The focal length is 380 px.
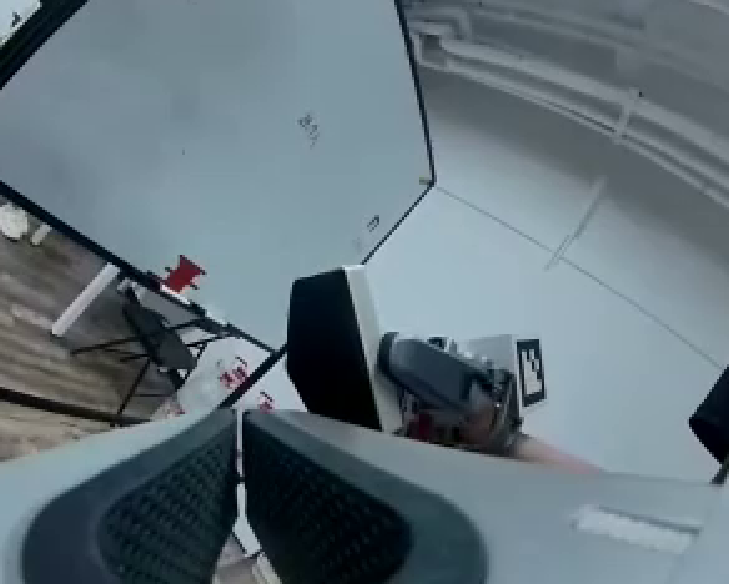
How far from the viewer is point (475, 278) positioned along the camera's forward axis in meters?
2.341

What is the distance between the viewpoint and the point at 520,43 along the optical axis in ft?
7.969

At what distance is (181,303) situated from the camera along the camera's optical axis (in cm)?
90.9

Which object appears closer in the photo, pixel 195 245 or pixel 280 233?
pixel 195 245

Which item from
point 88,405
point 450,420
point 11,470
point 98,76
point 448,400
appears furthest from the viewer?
point 88,405

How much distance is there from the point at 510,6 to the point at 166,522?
324.2 cm

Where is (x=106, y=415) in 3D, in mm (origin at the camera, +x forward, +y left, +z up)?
(981, 769, -421)

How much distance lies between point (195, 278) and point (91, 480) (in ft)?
3.083

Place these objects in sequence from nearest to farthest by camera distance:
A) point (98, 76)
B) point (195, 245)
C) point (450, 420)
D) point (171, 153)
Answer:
point (450, 420)
point (98, 76)
point (171, 153)
point (195, 245)

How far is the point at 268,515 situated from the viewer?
103 millimetres

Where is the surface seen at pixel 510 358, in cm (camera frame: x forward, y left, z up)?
(30.3, -11.3, -5.2)

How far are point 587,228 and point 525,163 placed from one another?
0.601 m

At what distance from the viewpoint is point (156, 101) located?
21.80 inches

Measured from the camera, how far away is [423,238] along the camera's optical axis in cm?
247.5

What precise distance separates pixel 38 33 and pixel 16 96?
10.8 centimetres

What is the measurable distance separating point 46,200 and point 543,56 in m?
3.060

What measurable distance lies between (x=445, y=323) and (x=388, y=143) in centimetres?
129.5

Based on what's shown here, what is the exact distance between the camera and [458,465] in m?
0.088

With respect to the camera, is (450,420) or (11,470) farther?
(450,420)

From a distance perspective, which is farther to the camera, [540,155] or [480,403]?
[540,155]

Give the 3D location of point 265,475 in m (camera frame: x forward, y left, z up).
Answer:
(0.102, 0.025, -0.053)

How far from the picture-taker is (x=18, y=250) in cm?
178.6

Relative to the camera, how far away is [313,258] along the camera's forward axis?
1.277 m
